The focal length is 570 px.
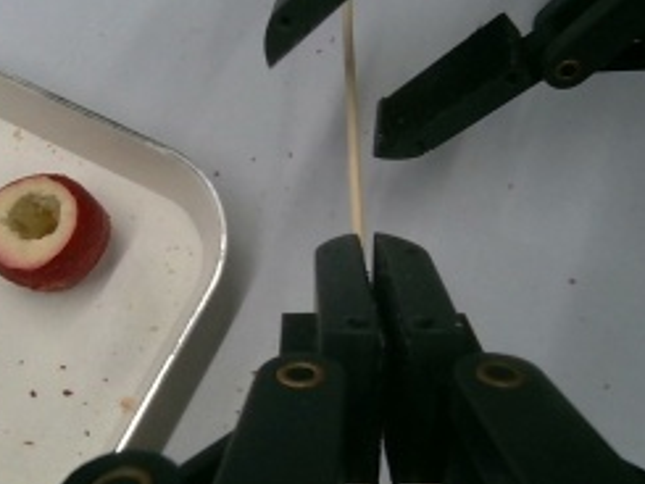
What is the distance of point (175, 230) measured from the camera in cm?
16.4

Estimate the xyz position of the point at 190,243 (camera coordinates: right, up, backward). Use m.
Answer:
(-0.038, 0.000, -0.162)

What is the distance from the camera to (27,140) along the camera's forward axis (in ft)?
0.56

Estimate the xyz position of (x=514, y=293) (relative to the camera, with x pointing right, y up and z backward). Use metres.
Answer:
(0.054, -0.015, -0.163)

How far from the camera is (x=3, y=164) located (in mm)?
169

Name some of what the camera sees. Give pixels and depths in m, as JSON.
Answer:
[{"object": "thin wooden skewer", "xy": [351, 132], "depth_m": 0.178}]

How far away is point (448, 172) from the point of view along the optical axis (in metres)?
0.17

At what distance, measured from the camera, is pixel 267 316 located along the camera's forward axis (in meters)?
0.16

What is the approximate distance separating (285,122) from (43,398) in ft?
0.34

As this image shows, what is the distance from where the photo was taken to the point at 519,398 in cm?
6.5

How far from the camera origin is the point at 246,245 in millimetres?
166

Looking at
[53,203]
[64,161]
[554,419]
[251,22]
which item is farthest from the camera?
[251,22]

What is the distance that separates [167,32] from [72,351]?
0.355 ft

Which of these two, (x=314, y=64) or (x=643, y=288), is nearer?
(x=643, y=288)

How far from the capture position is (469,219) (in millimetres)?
170

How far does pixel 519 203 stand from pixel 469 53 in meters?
0.06

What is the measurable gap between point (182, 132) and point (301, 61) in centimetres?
4.5

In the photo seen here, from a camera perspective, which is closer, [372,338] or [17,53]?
[372,338]
